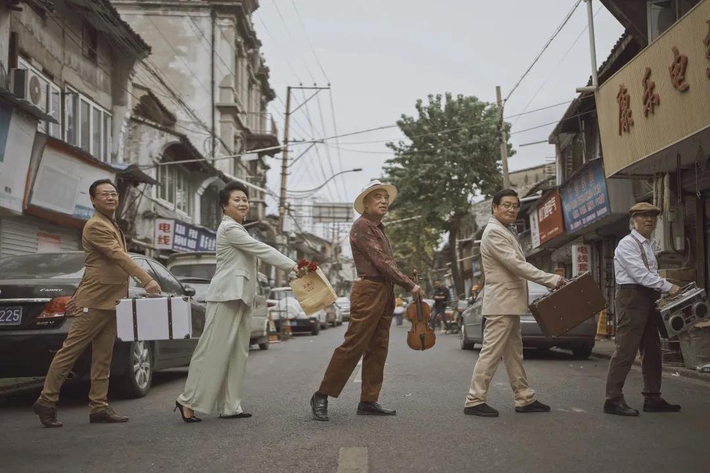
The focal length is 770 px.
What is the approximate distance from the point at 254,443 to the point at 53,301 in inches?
112

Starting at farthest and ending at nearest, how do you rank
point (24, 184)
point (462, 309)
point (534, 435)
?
1. point (462, 309)
2. point (24, 184)
3. point (534, 435)

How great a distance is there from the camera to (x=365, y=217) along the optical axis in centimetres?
634

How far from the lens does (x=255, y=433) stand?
5.47 meters

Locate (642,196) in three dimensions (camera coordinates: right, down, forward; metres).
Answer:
(6.41, -0.90, 17.23)

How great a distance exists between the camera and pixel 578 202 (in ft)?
67.3

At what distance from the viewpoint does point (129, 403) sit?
7383mm

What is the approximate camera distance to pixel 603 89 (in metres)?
13.8

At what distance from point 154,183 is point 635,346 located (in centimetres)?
1664

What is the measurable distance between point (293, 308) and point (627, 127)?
1501 centimetres

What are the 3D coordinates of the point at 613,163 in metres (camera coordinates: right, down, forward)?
(4.59, -1.29, 13.75)

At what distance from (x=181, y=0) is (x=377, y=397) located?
31.9 metres

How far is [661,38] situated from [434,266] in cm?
6104

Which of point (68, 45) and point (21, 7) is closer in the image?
point (21, 7)

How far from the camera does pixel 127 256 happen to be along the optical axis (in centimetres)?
604

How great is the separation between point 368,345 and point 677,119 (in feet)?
22.3

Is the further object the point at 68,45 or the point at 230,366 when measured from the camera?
the point at 68,45

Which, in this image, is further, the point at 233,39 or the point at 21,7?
the point at 233,39

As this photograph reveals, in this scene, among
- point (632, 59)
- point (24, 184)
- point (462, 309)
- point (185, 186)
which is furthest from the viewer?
point (185, 186)

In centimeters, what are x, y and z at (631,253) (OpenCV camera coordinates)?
(227, 14, 635)

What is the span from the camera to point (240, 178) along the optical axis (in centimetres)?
3884

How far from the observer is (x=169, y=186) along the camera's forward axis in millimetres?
27500

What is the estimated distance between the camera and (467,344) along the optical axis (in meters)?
16.0
